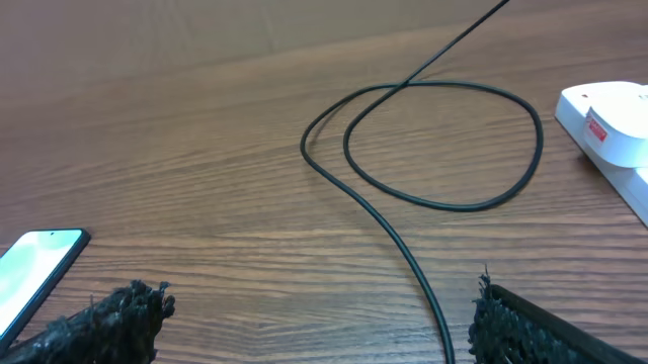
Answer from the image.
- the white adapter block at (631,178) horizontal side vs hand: Right.
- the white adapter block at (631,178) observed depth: 209 mm.
